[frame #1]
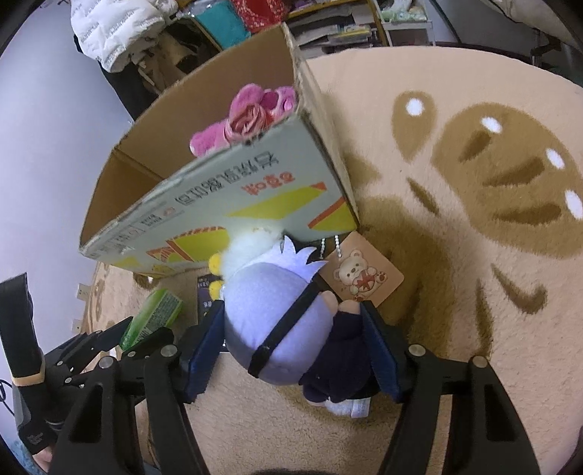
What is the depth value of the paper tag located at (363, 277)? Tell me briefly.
14.7 cm or so.
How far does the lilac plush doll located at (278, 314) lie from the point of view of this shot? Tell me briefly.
Approximately 9.9 cm.
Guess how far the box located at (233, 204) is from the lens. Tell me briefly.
Approximately 11.9 cm.
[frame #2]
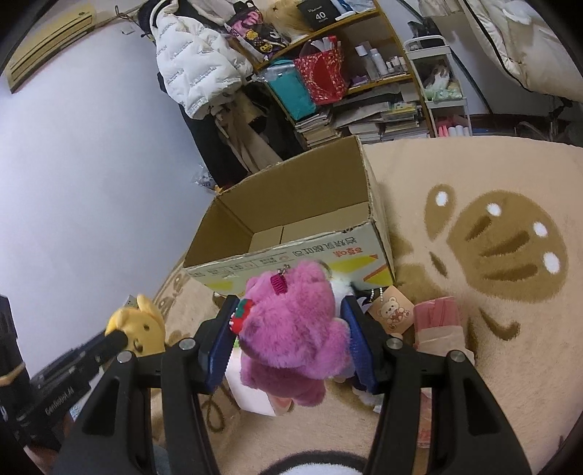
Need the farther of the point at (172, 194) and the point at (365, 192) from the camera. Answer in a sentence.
It's the point at (172, 194).
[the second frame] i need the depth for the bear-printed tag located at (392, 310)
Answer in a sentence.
The camera is 20.9 cm from the bear-printed tag located at (392, 310).
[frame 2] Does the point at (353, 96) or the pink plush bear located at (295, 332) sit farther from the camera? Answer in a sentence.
The farther one is the point at (353, 96).
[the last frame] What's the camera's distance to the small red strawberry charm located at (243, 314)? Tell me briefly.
9.2 cm.
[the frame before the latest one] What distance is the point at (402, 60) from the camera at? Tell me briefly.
Estimated at 21.8 cm.
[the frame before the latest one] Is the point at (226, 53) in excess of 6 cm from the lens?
yes
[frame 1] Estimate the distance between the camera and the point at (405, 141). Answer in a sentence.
Its depth is about 16.9 cm.
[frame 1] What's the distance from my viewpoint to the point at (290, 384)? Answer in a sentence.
It's roughly 10.0 cm from the lens.
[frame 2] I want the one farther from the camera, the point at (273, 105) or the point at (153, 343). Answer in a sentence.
It's the point at (273, 105).
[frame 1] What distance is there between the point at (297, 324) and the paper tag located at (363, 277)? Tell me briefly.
About 6.8 cm.
